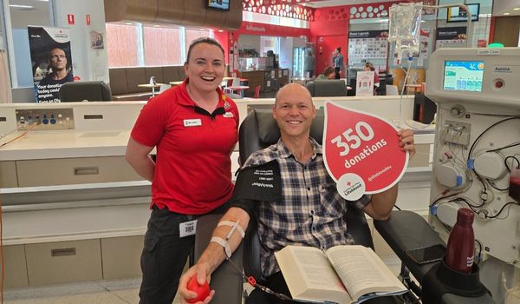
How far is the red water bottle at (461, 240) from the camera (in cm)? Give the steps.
Edge pixels: (468, 208), (457, 271)
Actual span ≈ 19.9 cm
Span in pixels = √((468 − 457)² + (271 − 208)²) = 64 px
Focal length ≈ 410 px
Distance = focal length × actual span / span in pixels = 410 × 19.9 / 64 = 127.5 cm
